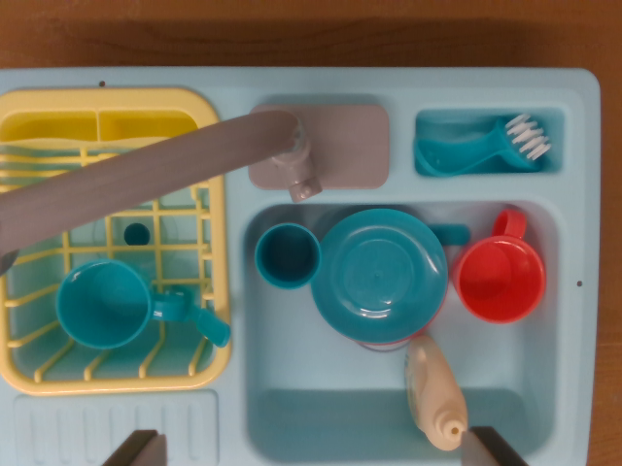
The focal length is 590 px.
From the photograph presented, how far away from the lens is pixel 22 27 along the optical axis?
39.6 centimetres

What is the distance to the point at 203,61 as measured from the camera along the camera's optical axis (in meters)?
0.40

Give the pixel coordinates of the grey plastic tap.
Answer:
(146, 175)

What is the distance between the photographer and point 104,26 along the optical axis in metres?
0.40

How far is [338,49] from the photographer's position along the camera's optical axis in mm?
406

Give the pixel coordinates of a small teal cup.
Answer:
[288, 255]

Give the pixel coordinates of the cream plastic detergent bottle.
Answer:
(435, 391)

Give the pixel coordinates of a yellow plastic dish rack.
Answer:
[219, 194]

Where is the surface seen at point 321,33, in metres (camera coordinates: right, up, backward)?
(0.004, 0.138, -0.404)

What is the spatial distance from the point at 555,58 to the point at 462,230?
13.7 cm

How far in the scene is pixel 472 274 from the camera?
0.40 meters

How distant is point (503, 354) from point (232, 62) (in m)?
0.28

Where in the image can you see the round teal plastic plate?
(379, 277)

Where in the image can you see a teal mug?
[105, 304]

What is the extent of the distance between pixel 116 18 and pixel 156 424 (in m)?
0.26

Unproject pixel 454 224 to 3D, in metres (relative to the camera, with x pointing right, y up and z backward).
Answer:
(0.094, 0.009, -0.403)

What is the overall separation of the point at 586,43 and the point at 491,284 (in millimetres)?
180

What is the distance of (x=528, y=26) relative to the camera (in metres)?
0.41

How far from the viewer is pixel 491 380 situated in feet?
1.40

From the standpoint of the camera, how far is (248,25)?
0.40 meters
